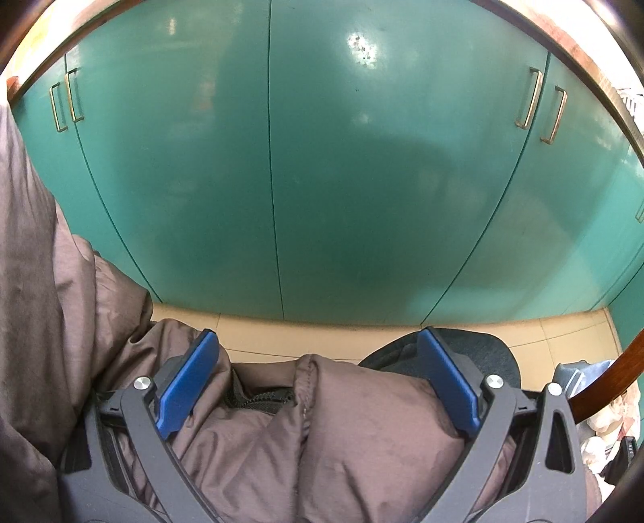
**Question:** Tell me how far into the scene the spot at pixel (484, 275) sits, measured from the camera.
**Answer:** 51.6 cm

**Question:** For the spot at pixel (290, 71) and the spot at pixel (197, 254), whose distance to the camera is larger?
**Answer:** the spot at pixel (197, 254)

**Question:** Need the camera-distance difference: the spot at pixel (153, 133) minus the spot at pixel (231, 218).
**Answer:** -13.5 cm

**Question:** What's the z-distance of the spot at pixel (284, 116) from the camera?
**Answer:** 29.1 cm

